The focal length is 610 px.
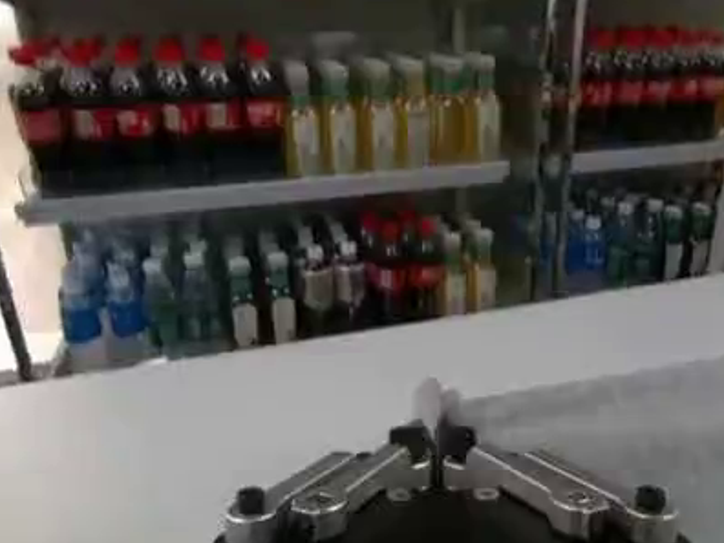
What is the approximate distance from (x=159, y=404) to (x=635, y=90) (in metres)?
1.23

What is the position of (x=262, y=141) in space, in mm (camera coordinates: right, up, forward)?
(-179, 235, 1113)

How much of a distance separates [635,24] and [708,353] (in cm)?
144.1

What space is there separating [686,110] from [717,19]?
1.734ft

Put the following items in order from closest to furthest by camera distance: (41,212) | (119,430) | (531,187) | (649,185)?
(119,430)
(41,212)
(531,187)
(649,185)

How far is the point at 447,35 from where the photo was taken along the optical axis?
147.8 cm

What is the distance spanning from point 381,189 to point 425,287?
24.0 cm

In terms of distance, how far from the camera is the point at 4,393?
1.182 feet

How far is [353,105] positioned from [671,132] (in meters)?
0.73

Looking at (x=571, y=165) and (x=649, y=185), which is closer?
(x=571, y=165)

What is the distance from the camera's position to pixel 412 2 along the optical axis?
4.666 ft

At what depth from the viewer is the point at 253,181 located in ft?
3.58

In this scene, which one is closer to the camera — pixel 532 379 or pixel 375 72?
pixel 532 379

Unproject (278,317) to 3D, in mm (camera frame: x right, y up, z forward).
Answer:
(-162, -90, 1198)

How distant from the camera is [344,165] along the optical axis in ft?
3.76

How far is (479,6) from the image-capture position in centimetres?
144.1

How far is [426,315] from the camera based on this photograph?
1294mm

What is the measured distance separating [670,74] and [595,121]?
19.0 cm

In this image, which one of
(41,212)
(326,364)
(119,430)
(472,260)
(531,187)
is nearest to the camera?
(119,430)

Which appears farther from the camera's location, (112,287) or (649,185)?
(649,185)

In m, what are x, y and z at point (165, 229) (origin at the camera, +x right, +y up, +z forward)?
(-0.410, 0.088, 1.292)

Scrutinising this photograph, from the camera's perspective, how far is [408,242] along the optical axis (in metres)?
1.23

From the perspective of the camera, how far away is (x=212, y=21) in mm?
1313
